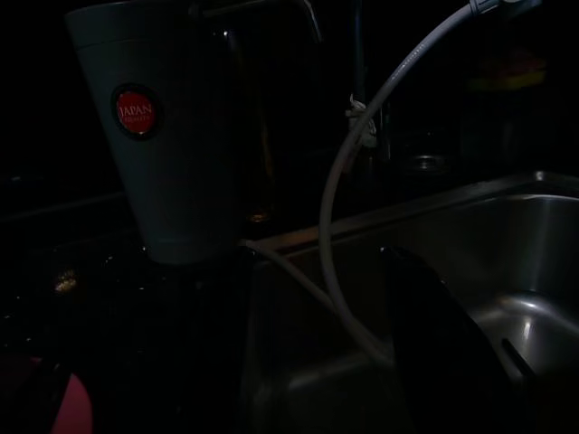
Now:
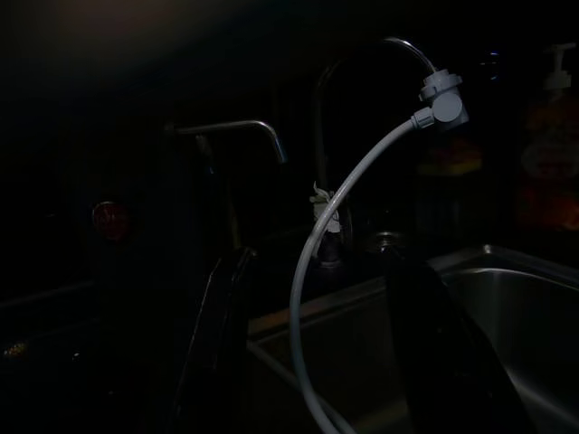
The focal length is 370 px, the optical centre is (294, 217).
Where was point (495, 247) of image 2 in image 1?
[548, 173]
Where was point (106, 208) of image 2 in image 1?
[130, 97]
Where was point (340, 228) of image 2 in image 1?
[377, 144]
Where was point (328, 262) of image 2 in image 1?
[362, 183]
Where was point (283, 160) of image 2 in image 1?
[319, 39]
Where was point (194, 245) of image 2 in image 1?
[222, 148]
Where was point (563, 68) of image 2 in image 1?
out of view
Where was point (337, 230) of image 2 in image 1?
[374, 145]
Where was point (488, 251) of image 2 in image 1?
[540, 178]
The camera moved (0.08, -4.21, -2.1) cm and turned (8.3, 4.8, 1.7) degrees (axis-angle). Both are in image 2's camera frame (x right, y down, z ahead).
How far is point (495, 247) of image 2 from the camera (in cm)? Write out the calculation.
Match in image 1: (548, 173)
Lens distortion: small
With the camera's turn undone = (548, 173) rotated by (-8.3, -4.8, -1.7) degrees = (503, 221)
Parallax in y = 221 - 247 = -26 px
Pixels from centre = 221 - 217 = 4 px
Depth = (focal length * move down - pixels from centre * move ahead) / parallax = (370 * (-4.21) - 4 * (-2.1)) / (-26) = (-1557.7 - (-8.4)) / (-26) = -1549.3 / (-26) = 59.6 cm
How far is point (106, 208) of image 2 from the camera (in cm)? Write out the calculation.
Match in image 1: (130, 97)
Lens distortion: small
With the camera's turn undone = (130, 97) rotated by (-8.3, -4.8, -1.7) degrees = (95, 156)
Parallax in y = 156 - 208 = -52 px
Pixels from centre = 156 - 217 = -61 px
Depth = (focal length * move down - pixels from centre * move ahead) / parallax = (370 * (-4.21) - (-61) * (-2.1)) / (-52) = (-1557.7 - 128.1) / (-52) = -1685.8 / (-52) = 32.4 cm
